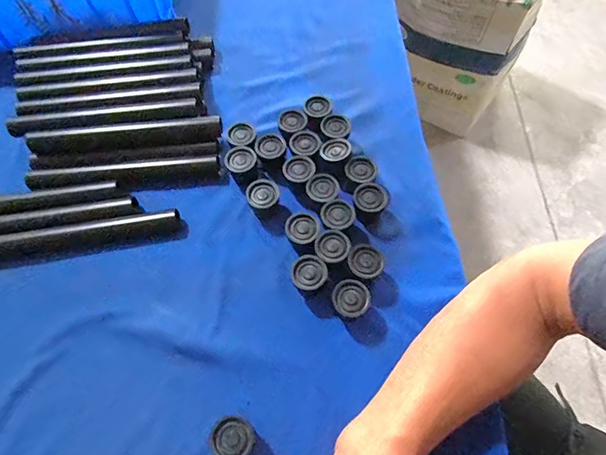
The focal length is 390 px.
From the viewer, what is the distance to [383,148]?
1.537 ft

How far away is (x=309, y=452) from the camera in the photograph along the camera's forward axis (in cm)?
33.4

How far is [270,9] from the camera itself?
606 millimetres

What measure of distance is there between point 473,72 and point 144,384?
1.115 meters

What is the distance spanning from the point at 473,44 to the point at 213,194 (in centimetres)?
88.5

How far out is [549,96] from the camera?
137.8 centimetres

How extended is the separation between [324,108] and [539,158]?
3.609ft

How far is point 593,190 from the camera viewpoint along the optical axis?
1.212 m

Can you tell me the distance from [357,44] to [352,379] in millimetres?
437

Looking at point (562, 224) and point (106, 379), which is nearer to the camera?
point (106, 379)

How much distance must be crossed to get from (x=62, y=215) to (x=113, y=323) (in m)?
0.136

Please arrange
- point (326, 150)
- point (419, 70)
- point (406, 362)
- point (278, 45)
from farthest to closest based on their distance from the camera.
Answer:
point (419, 70), point (278, 45), point (326, 150), point (406, 362)

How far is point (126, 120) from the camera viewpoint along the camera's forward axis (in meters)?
0.461

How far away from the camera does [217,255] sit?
41.8 centimetres

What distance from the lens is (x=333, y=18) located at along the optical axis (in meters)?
0.571

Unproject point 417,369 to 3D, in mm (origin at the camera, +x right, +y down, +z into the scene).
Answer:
(94, 116, 319)

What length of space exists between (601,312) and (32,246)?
1.675ft

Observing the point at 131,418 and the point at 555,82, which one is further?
the point at 555,82

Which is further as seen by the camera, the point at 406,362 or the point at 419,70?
the point at 419,70

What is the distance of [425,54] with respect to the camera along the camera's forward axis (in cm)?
109.9

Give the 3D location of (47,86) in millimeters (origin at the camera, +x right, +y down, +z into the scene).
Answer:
(-318, -176, 485)

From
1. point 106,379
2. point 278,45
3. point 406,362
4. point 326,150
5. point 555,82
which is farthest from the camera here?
point 555,82

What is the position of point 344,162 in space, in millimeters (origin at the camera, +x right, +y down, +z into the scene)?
(46, -71, 428)
